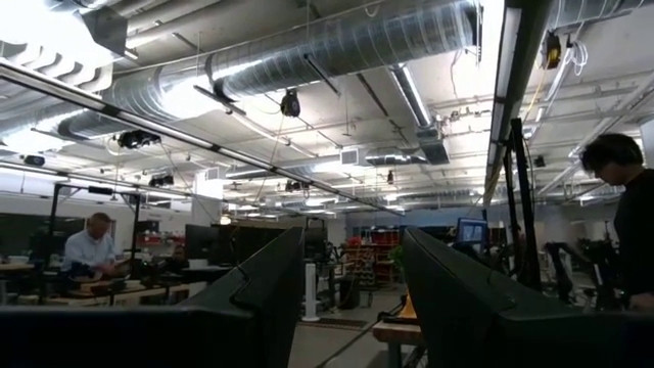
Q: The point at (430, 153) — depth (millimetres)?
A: 5125 millimetres.
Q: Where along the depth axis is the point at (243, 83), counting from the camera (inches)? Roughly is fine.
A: 121 inches.
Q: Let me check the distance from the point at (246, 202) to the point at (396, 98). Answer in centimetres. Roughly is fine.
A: 329 centimetres.
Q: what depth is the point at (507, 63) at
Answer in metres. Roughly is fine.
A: 2.09 metres.
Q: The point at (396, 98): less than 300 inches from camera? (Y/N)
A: Y.
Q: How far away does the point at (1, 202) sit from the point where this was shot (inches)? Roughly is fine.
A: 184 inches.
